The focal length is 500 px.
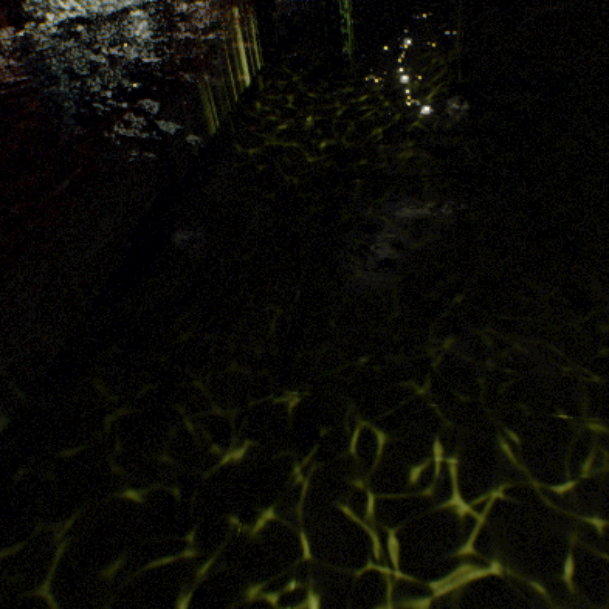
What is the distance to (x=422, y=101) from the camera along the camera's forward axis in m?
10.6

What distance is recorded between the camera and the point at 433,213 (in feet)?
28.4

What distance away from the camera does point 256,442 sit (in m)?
5.59

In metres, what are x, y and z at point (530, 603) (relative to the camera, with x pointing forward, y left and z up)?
(4.50, -1.95, -2.55)

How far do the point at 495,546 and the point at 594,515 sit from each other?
3.28 feet

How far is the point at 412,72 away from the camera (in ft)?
39.8

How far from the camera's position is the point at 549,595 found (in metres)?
4.52

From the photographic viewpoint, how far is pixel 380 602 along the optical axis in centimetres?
464

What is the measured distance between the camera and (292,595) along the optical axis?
15.3 ft

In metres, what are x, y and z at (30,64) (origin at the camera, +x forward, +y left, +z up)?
(5.00, 2.88, 2.54)

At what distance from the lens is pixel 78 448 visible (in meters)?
5.31

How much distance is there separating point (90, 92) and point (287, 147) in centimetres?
470

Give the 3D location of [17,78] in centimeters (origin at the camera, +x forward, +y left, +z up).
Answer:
(486, 292, 232)

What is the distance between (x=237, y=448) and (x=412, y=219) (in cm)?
508

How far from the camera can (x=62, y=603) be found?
441cm

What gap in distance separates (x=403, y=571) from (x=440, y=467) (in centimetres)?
107

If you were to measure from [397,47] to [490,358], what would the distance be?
11.5 metres

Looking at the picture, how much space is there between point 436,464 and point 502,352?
1841 mm
